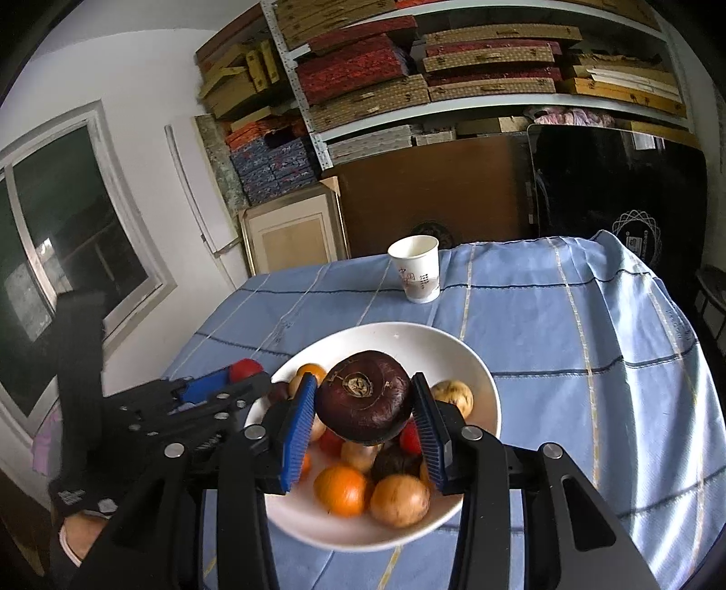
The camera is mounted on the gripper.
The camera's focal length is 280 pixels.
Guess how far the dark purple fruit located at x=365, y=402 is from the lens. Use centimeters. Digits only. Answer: 10.8
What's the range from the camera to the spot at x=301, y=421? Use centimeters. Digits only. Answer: 9.0
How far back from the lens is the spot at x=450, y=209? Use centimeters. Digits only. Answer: 110.4
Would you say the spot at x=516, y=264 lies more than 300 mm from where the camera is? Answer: yes
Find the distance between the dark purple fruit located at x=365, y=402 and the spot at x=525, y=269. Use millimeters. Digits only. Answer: 398
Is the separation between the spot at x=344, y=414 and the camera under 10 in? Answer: yes
